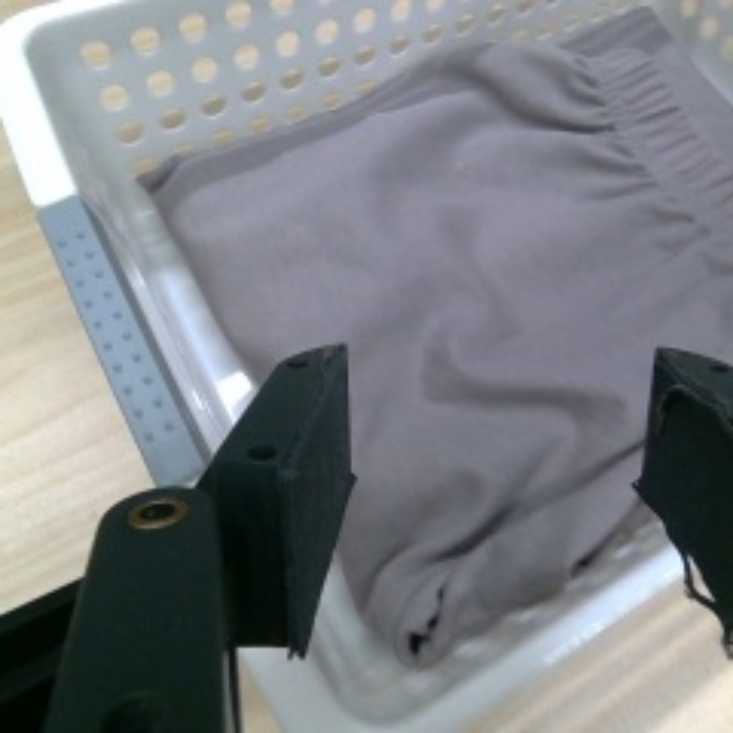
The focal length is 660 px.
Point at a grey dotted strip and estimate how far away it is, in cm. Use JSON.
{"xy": [172, 450], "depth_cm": 13.6}
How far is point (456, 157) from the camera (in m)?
0.258
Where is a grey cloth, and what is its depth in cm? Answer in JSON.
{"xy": [532, 221], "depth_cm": 25.0}
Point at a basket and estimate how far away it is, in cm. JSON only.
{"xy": [132, 83], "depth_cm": 20.8}
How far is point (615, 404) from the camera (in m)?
0.222
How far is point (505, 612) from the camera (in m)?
0.196
